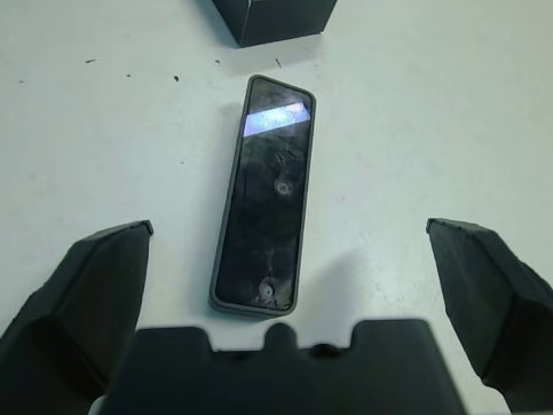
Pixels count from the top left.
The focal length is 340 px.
Query: Next: the point at (41, 106) or the point at (457, 92), which is closer to the camera? Answer in a sentence.
Result: Of the point at (41, 106) and the point at (457, 92), the shallower in depth is the point at (41, 106).
Query: Give me the range from the camera to the point at (162, 220). Answer in a sentence.
Result: Along the camera's viewing axis, the point at (162, 220) is 12.0 centimetres out.
Query: What is the distance between the point at (337, 236) and the point at (41, 106), measured point to point? Answer in a sentence.
Result: The Euclidean distance from the point at (337, 236) to the point at (41, 106) measures 11.6 centimetres.
Query: Determine the distance from the point at (236, 171) to the point at (134, 88). Answer in a sentence.
Result: The Euclidean distance from the point at (236, 171) to the point at (134, 88) measures 5.4 centimetres.
Query: For this image, determine the depth of the point at (134, 88). Answer in a sentence.
Result: Measured from the camera, the point at (134, 88) is 13.7 centimetres away.
Query: How far is the point at (236, 171) from where the picture was taken? Answer in a sentence.
Result: In camera coordinates, the point at (236, 171) has a depth of 12.0 centimetres.
Query: Give the 3D distance separating the point at (162, 220) and the point at (314, 288). Answer in a sentence.
Result: From the point at (162, 220) to the point at (314, 288) it is 6.0 centimetres.
Query: Distance of the point at (337, 236) from the lens? Answer in a sentence.
Result: Along the camera's viewing axis, the point at (337, 236) is 13.7 centimetres out.
